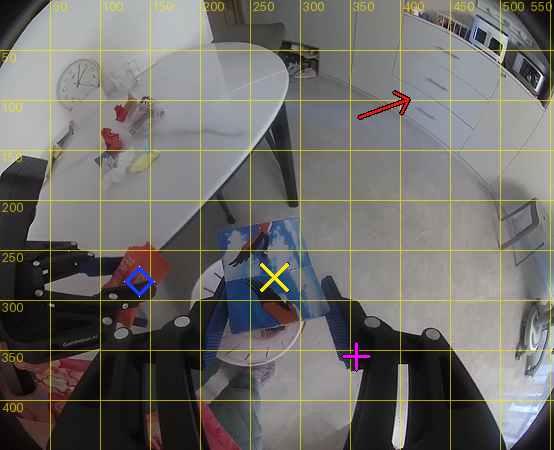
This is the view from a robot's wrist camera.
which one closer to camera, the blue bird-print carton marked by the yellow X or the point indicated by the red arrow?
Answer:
The blue bird-print carton marked by the yellow X.
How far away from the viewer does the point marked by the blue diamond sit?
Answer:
154 mm.
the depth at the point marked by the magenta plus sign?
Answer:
61 mm.
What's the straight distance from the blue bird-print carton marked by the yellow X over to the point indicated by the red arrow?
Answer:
1953 mm.
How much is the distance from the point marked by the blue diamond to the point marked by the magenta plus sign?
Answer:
173 mm.
